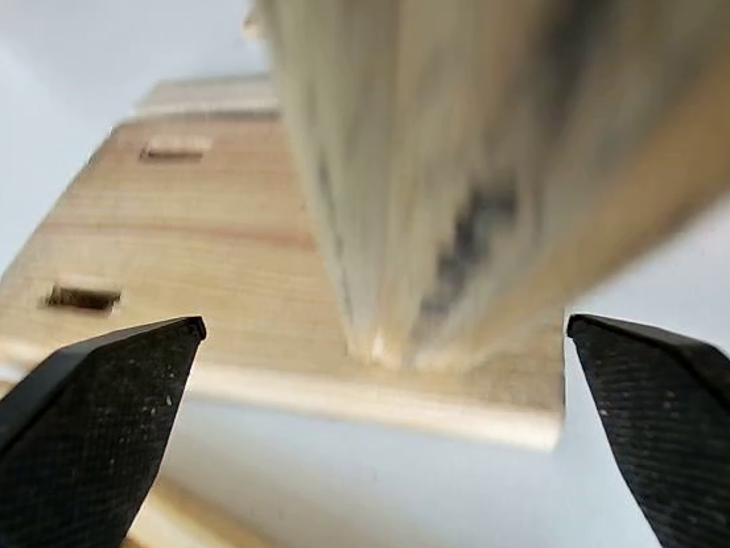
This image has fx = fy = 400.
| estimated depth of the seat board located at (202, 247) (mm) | 181 |
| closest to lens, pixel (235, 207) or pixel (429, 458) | pixel (429, 458) |
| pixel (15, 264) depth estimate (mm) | 193 |
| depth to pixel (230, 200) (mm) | 196 |
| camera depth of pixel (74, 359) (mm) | 63 |
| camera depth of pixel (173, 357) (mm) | 88 |
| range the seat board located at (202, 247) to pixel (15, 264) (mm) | 94 |
